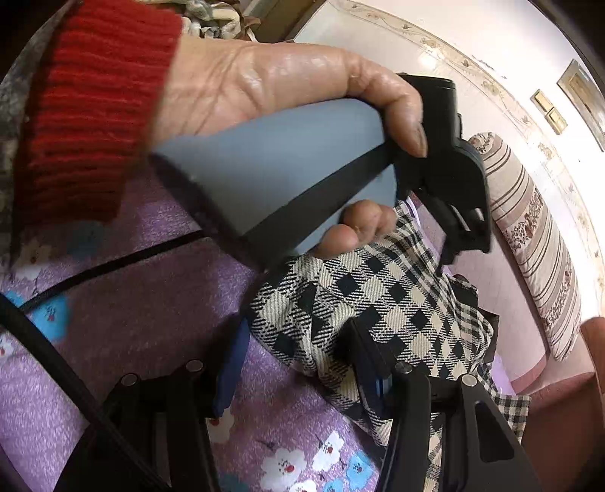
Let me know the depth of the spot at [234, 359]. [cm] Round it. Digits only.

9

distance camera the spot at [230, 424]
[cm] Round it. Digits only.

8

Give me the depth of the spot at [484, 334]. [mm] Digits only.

198

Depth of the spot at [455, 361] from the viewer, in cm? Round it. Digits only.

14

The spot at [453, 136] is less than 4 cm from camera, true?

No

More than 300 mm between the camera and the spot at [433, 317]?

No

